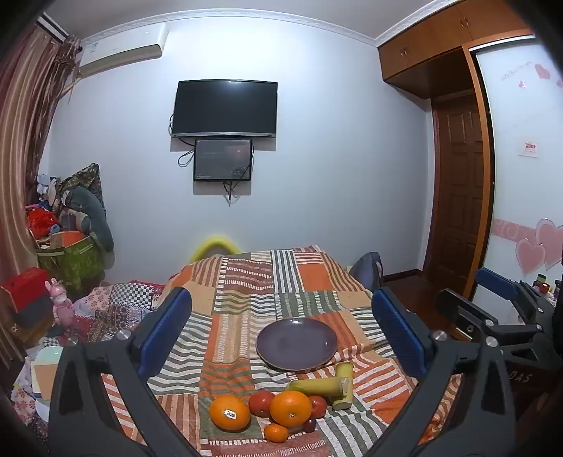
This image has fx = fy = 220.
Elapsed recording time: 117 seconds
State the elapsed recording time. 117 seconds
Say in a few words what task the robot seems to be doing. Probably putting fruit on a plate
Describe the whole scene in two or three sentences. A gripper with blue pads reaches over a patchwork cover in a home bedroom, where a dark plate sits behind a group of orange and red fruit and a pair of yellow-green pieces. Two dark screens hang on the pale wall beyond, with an air conditioner up to the left. Clothes and other belongings are piled on the left, and a brown wooden door is on the right.
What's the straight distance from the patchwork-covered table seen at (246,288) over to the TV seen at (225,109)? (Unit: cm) 120 centimetres
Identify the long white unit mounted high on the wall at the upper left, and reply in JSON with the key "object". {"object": "air conditioner"}
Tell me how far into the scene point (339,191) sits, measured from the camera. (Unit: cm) 168 centimetres
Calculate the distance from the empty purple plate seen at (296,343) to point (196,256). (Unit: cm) 119 centimetres
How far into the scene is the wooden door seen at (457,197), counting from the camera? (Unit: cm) 156 centimetres
